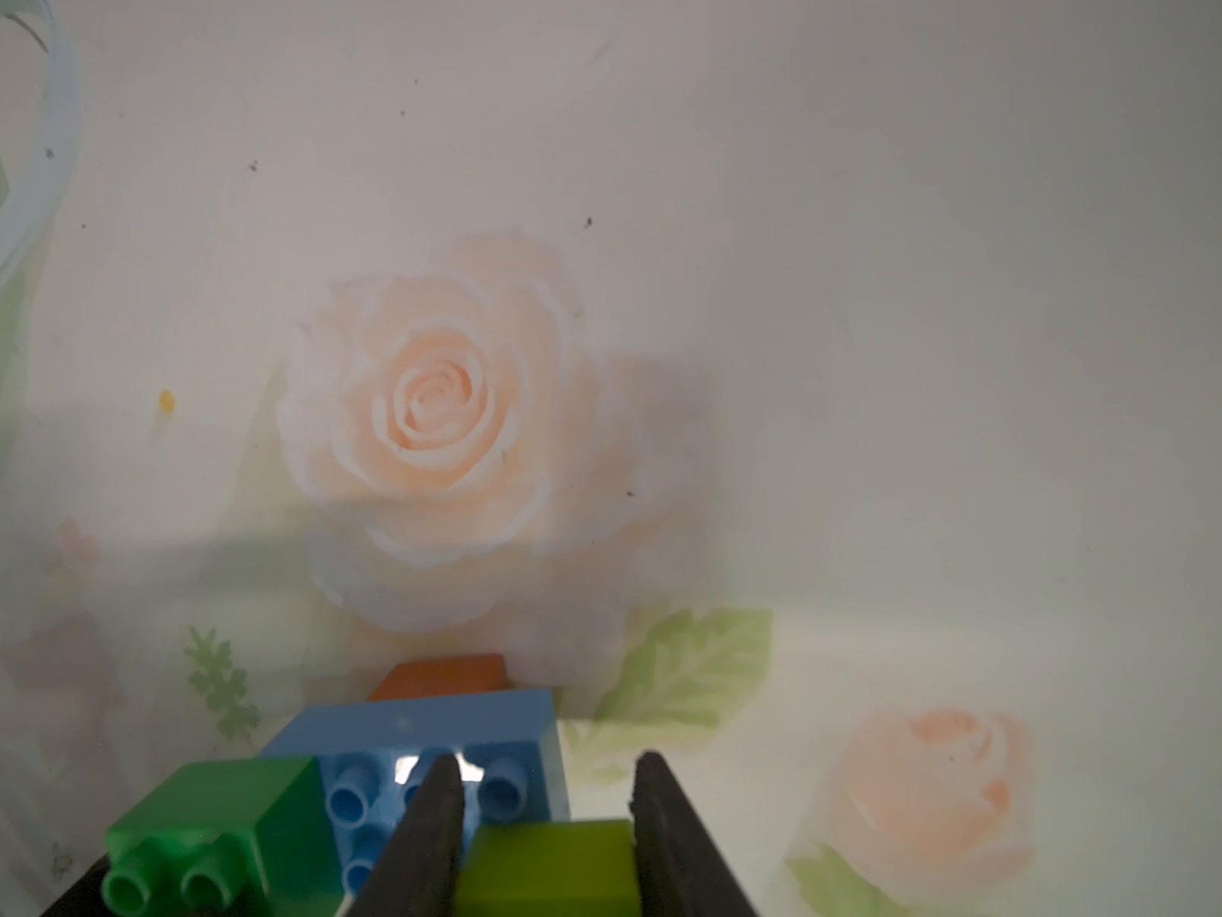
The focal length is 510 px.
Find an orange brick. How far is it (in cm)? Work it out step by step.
Position in the image: (461, 673)
Endpoints: (381, 682), (506, 671)
Apparent size = √((506 - 381)² + (682 - 671)²) = 125 px
Physical size ≈ 3.6 cm
Distance = focal length · physical size / apparent size = 510 · 3.6 / 125 = 14.7 cm
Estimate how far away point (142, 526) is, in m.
0.166
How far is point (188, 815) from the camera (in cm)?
9.4
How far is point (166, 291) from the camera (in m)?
0.155
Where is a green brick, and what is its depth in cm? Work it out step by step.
Position in the image: (553, 867)
Endpoints: (463, 868), (635, 868)
Apparent size = 635 - 463 = 172 px
Physical size ≈ 2.7 cm
Distance = focal length · physical size / apparent size = 510 · 2.7 / 172 = 8.0 cm
